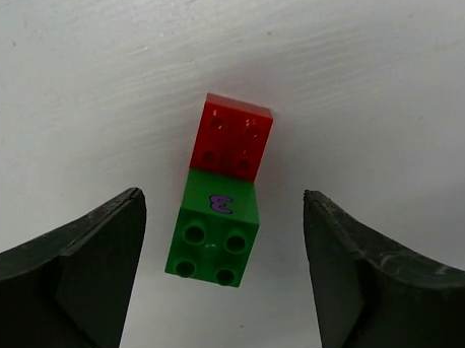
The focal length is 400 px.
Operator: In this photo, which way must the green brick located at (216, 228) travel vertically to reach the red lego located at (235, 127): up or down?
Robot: up
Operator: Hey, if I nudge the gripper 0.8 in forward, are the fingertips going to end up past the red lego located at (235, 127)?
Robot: No.
